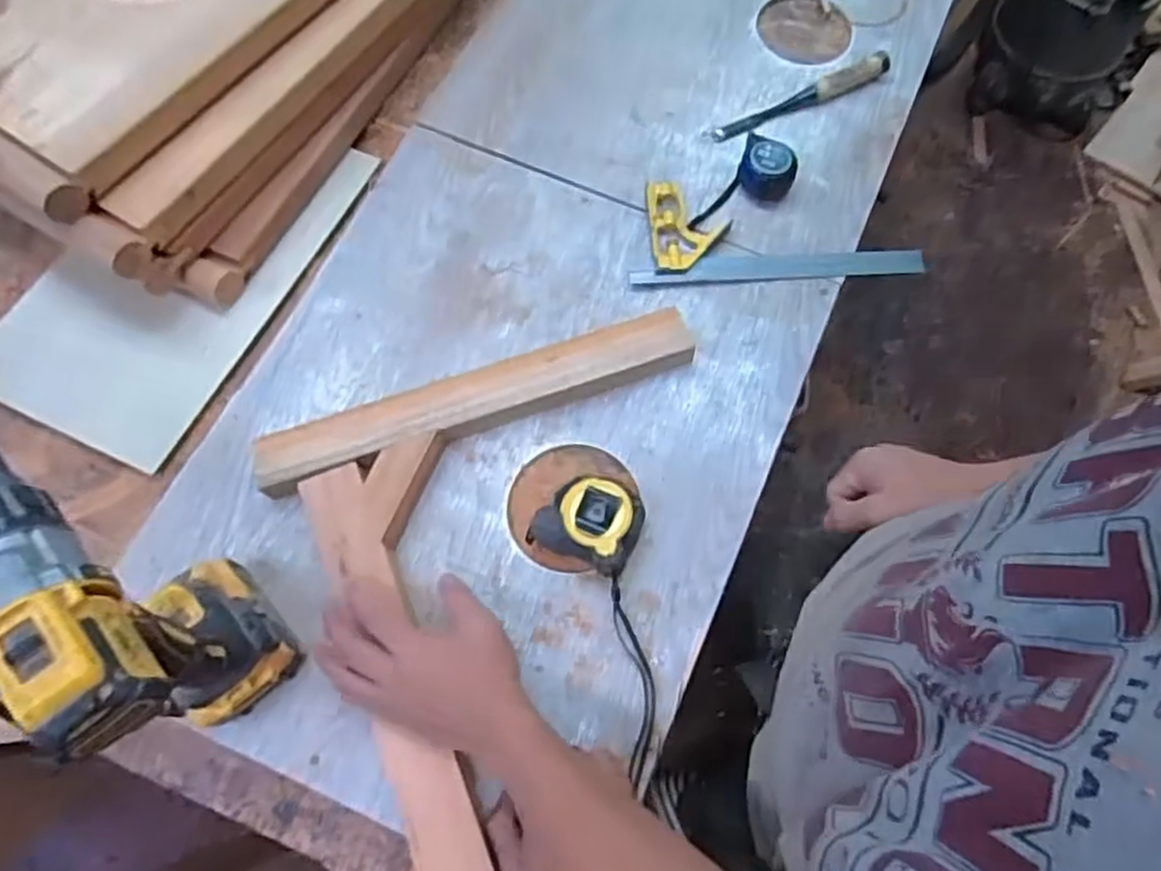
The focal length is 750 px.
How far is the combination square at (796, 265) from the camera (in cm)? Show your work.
Edge pixels: (629, 273), (922, 273)
Physical size ≈ 30.0 cm
Apparent size = 922 - 629 = 293 px
Depth = focal length · physical size / apparent size = 750 · 30.0 / 293 = 76.8 cm
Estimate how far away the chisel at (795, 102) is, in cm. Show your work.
Edge pixels: (713, 140), (891, 59)
Physical size ≈ 21.6 cm
Apparent size = √((891 - 713)² + (140 - 59)²) = 196 px
Depth = focal length · physical size / apparent size = 750 · 21.6 / 196 = 82.7 cm
